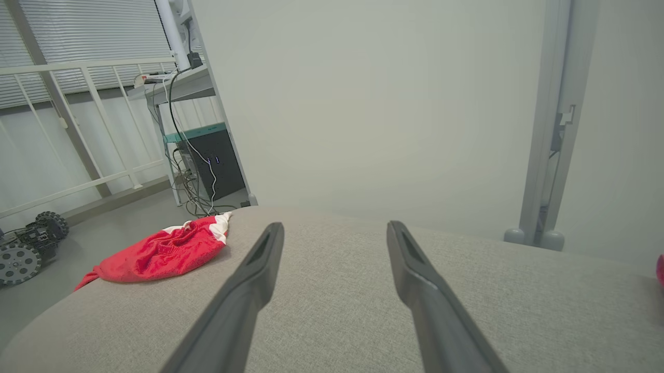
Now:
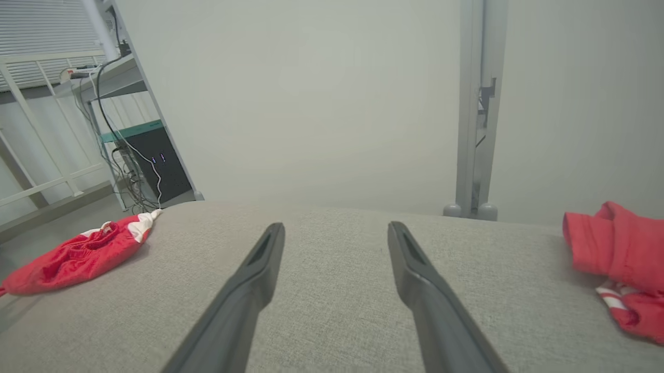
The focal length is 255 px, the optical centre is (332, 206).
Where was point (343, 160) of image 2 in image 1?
[400, 175]
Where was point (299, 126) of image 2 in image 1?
[358, 140]
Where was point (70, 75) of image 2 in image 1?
[144, 80]
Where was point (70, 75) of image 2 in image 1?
[144, 81]
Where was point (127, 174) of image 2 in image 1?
[184, 172]
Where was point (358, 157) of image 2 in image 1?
[417, 173]
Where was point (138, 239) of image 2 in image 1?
[223, 241]
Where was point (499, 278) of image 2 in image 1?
[597, 317]
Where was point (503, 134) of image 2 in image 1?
[579, 161]
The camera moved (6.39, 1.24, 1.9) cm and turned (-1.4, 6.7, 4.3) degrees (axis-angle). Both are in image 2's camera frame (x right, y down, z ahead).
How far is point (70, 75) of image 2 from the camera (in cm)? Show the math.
Match in image 1: (144, 81)
Lens distortion: too large to triangulate
Depth by eye ~ 110.1 cm
